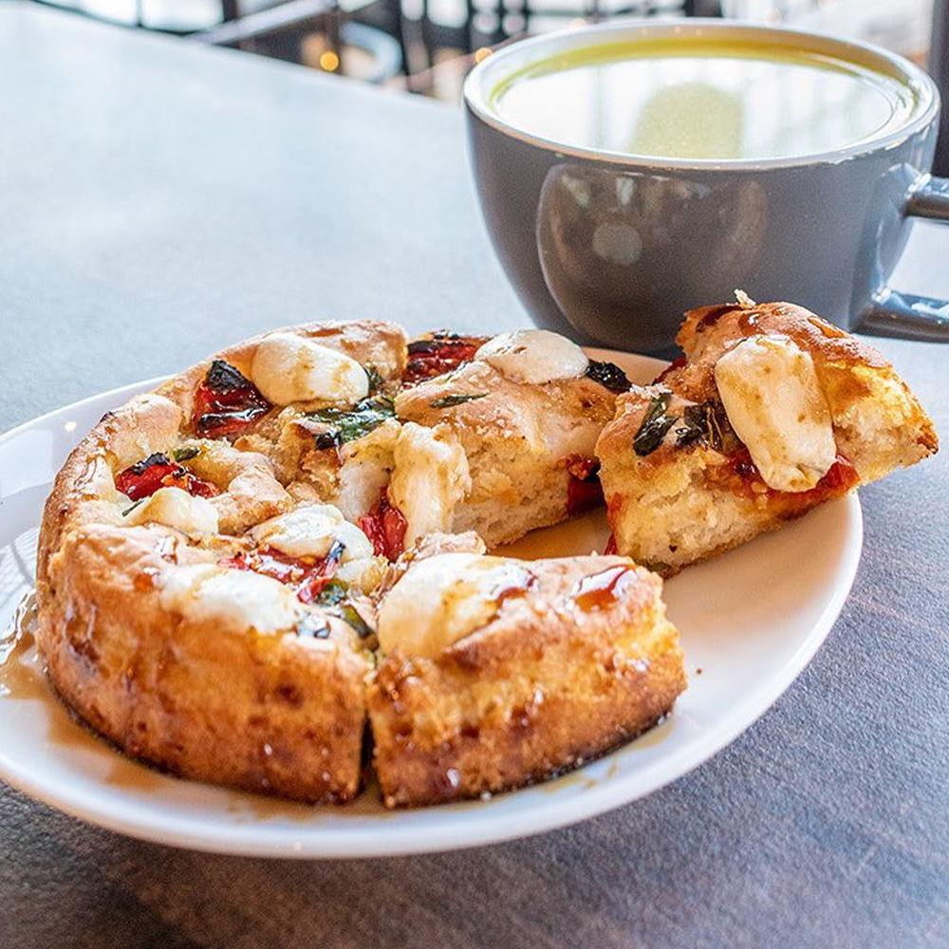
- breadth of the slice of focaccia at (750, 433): 6.7 cm
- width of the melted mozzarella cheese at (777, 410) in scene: 2.1 cm
